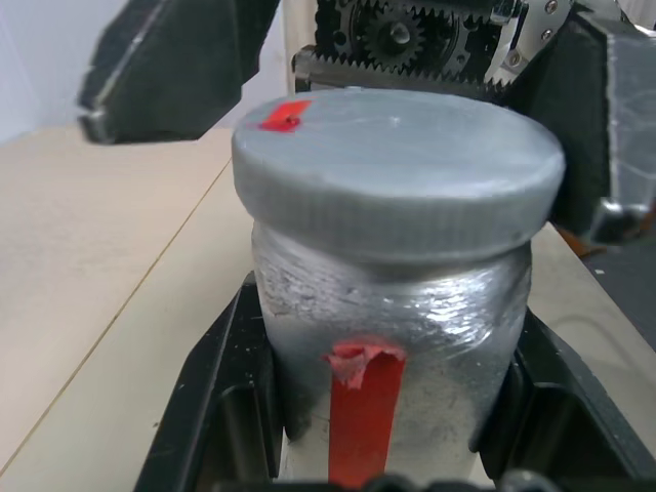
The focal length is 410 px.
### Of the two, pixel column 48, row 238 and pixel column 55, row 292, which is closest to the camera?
Pixel column 55, row 292

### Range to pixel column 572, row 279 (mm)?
337mm

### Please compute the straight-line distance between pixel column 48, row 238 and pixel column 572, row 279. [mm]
494mm

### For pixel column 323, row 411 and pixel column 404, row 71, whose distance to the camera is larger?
Pixel column 404, row 71

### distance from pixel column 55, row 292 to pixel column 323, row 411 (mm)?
356mm

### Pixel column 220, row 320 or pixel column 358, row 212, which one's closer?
Pixel column 358, row 212

